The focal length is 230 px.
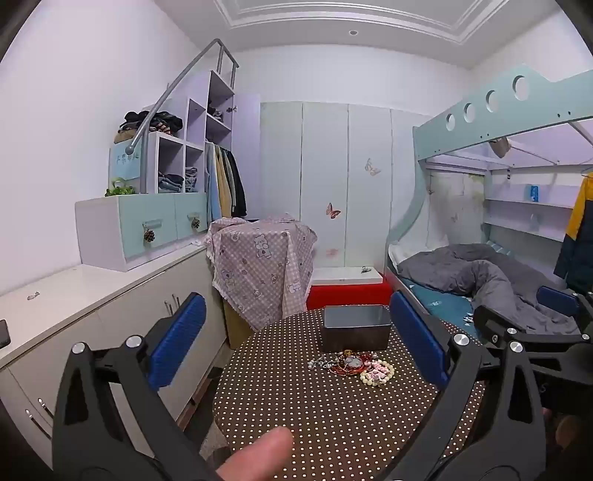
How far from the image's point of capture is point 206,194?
1.36m

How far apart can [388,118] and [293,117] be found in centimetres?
84.5

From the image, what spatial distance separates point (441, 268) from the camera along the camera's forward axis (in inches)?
54.24

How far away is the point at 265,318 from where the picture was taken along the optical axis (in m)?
1.25

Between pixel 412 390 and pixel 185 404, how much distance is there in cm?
105.2

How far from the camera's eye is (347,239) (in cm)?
194.5

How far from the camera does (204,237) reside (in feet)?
3.94

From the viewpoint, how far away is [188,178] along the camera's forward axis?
4.093ft

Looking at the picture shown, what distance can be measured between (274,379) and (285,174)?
171.3 cm

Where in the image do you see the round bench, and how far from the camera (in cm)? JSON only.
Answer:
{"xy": [334, 418], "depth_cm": 25.3}

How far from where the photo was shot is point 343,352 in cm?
41.4

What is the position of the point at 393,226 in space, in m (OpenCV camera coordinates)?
(0.837, -0.022, 1.900)

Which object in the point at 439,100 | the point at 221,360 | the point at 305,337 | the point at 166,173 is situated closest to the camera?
the point at 305,337

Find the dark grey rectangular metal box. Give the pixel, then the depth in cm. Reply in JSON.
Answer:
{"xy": [357, 328], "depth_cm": 41.5}

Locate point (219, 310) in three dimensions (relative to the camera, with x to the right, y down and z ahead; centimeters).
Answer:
(-49.1, 51.4, 131.2)

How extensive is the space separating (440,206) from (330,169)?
108.6 cm

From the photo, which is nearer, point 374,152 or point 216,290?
point 216,290

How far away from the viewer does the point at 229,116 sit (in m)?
1.75

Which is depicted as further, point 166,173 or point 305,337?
point 166,173
